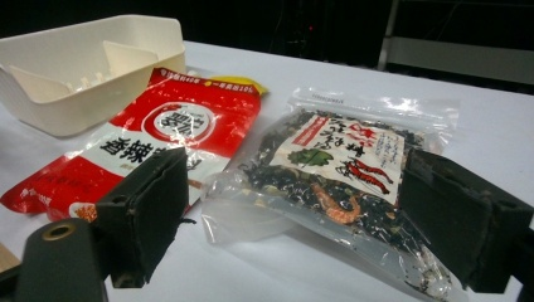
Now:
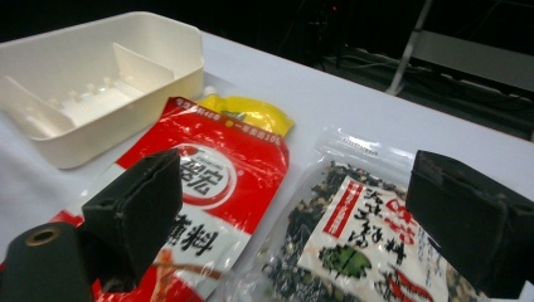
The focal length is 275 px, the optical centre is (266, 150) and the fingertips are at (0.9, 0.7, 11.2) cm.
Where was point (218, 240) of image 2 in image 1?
[201, 164]
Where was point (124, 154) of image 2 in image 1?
[116, 115]
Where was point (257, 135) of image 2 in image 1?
[232, 88]
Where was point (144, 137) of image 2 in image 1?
[133, 102]
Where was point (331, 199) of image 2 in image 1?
[300, 127]
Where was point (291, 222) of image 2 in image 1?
[264, 140]
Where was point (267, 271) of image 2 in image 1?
[243, 168]
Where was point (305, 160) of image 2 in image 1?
[279, 111]
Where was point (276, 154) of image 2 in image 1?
[249, 100]
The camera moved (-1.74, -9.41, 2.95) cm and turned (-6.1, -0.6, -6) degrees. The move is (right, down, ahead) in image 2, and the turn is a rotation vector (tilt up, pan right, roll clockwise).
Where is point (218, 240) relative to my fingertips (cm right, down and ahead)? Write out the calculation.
Same point in image 1: (201, 164)
Lens distortion: small
Without the rotation = (201, 164) rotated by (6.1, 0.6, 6) degrees = (204, 128)
Shift in y = 128 - 240 = -112 px
Pixels from centre = 128 - 150 = -22 px
Depth = (focal length * move down - pixels from centre * move ahead) / shift = (275 * (-9.41) - (-22) * 2.95) / (-112) = (-2587.75 - (-64.9)) / (-112) = -2522.85 / (-112) = 22.5 cm
Right of the camera = (x - centre x) * depth / focal length = (218 - 266) * 22.5 / 275 = -3.9 cm
Down from the camera = (y - centre y) * depth / focal length = (240 - 150) * 22.5 / 275 = 7.4 cm
From the fingertips = (right, down, depth) - fingertips = (-3.9, 7.4, 22.5) - (0.9, 0.7, 11.2) = (-4.8, 6.7, 11.3) cm
Would closing now pinch that exact spot? no
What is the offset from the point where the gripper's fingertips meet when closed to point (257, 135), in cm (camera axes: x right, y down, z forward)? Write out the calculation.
Same point in image 1: (232, 88)
Lens distortion: small
Without the rotation = (232, 88) rotated by (6.1, 0.6, 6) degrees = (242, 53)
Shift in y = 53 - 135 = -82 px
Pixels from centre = 53 - 150 = -97 px
Depth = (focal length * move down - pixels from centre * move ahead) / shift = (275 * (-9.41) - (-97) * 2.95) / (-82) = (-2587.75 - (-286.15)) / (-82) = -2301.6 / (-82) = 28.1 cm
Right of the camera = (x - centre x) * depth / focal length = (257 - 266) * 28.1 / 275 = -0.9 cm
Down from the camera = (y - centre y) * depth / focal length = (135 - 150) * 28.1 / 275 = -1.5 cm
From the fingertips = (right, down, depth) - fingertips = (-0.9, -1.5, 28.1) - (0.9, 0.7, 11.2) = (-1.8, -2.2, 16.9) cm
Would closing now pinch that exact spot? no
